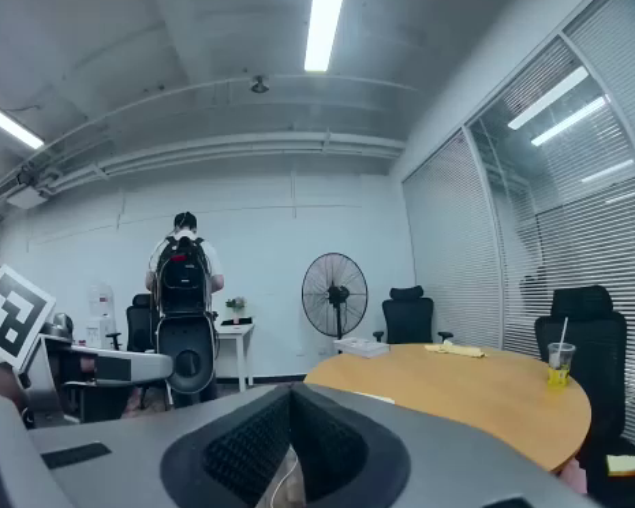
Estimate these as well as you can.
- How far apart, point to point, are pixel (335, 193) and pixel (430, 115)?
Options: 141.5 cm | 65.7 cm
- 141.5 cm
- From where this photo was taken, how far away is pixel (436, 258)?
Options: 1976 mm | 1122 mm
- 1976 mm
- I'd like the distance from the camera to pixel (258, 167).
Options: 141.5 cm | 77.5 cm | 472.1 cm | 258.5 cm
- 258.5 cm
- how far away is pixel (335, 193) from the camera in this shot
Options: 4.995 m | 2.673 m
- 2.673 m
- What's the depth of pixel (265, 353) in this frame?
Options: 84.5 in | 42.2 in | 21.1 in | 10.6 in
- 84.5 in
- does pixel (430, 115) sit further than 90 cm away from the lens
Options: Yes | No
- Yes
